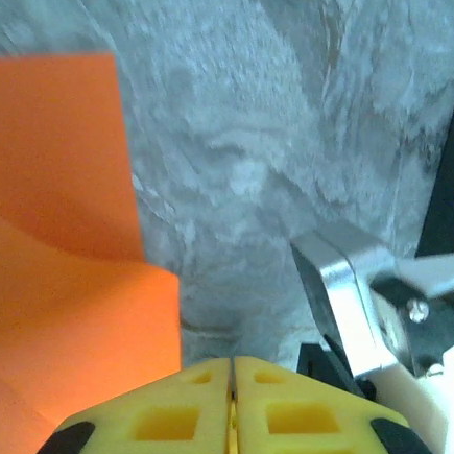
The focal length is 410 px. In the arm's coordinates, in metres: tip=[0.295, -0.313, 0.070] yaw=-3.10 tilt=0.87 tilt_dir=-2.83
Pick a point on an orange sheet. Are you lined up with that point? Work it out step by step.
Orange sheet: at (48, 317)
Going straight down, the gripper lands at: (101, 311)
Offset right in the picture: about -0.017 m
Offset up in the picture: about 0.004 m
Picture right, in the arm's axes = (cos(yaw), sin(yaw)) = (cos(-3.10), sin(-3.10)) = (-0.999, -0.042)
Picture up, in the arm's axes = (-sin(yaw), cos(yaw)) = (0.042, -0.999)
Move = offset right * picture right + offset up * picture up = -0.017 * (-0.999, -0.042) + 0.004 * (0.042, -0.999) = (0.017, -0.003) m
Target = tip + move = (0.295, -0.313) + (0.017, -0.003) = (0.312, -0.316) m
Distance to move = sqrt(0.017^2 + (-0.003)^2) = 0.017 m
Lined up (within 0.02 m)? 0.017 < 0.02, so yes
